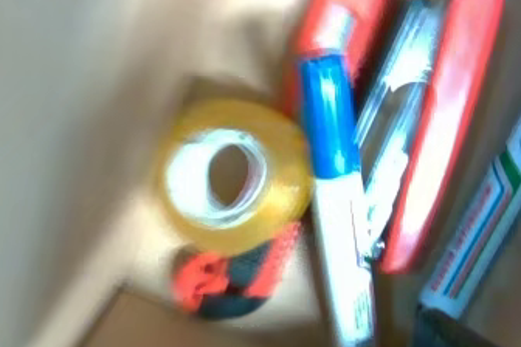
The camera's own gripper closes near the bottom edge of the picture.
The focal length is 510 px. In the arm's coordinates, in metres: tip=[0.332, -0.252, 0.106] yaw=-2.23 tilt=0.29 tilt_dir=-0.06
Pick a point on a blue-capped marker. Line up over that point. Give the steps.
Blue-capped marker: pixel (340, 205)
Going straight down, the gripper lands at: (227, 192)
Gap right in the image ≈ 0.040 m
Gap up in the image ≈ -0.001 m
Image right, in the arm's axes = (cos(yaw), sin(yaw)) = (cos(-2.23), sin(-2.23)) = (-0.612, -0.790)
Image up, in the arm's axes = (-sin(yaw), cos(yaw)) = (0.790, -0.612)
Move = gap right × image right + gap up × image up = 0.040 × (-0.612, -0.790) + (-0.001) × (0.790, -0.612) = (-0.025, -0.031) m
Target = tip + move = (0.332, -0.252) + (-0.025, -0.031) = (0.307, -0.283) m
Distance to move = √((-0.025)² + (-0.031)²) = 0.040 m
Lined up before the move (within 0.02 m)? 0.040 ≥ 0.02, so no
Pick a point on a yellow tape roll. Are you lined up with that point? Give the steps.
Yellow tape roll: pixel (222, 124)
Going straight down, the gripper lands at: (227, 192)
Gap right in the image ≈ -0.002 m
Gap up in the image ≈ 0.027 m
Image right, in the arm's axes = (cos(yaw), sin(yaw)) = (cos(-2.23), sin(-2.23)) = (-0.612, -0.790)
Image up, in the arm's axes = (-sin(yaw), cos(yaw)) = (0.790, -0.612)
Move = gap right × image right + gap up × image up = -0.002 × (-0.612, -0.790) + 0.027 × (0.790, -0.612) = (0.023, -0.015) m
Target = tip + move = (0.332, -0.252) + (0.023, -0.015) = (0.355, -0.267) m
Distance to move = √(0.023² + (-0.015)²) = 0.027 m
Lined up (within 0.02 m)? 0.027 ≥ 0.02, so no
